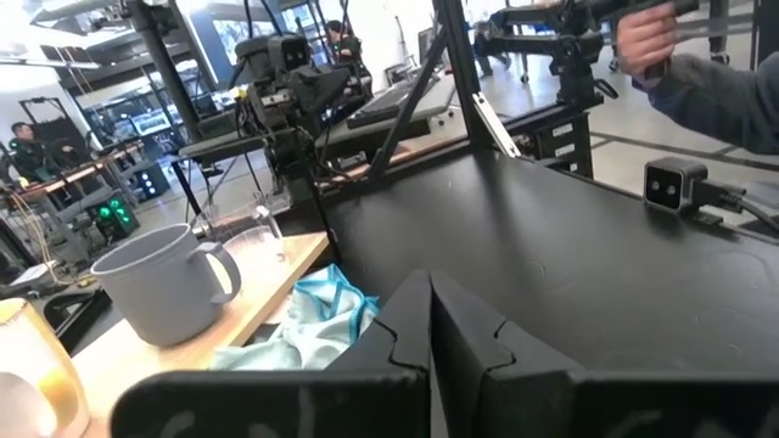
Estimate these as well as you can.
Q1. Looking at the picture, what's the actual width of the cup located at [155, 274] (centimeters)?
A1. 10.6 centimeters, roughly.

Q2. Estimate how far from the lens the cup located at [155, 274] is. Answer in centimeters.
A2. Somewhere near 33.3 centimeters.

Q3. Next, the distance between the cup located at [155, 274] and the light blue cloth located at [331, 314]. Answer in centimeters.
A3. Close to 15.5 centimeters.

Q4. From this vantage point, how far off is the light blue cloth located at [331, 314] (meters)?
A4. That's 0.364 meters.

